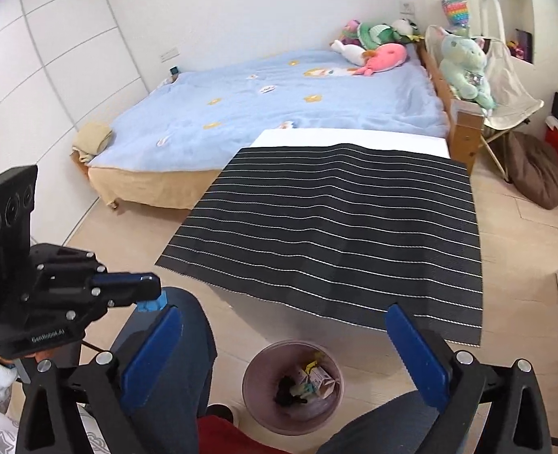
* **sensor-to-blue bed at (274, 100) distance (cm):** 88
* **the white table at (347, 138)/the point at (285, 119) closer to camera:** white table at (347, 138)
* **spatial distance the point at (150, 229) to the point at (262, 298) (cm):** 119
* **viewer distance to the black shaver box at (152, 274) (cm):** black shaver box not found
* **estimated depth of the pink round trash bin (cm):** 55
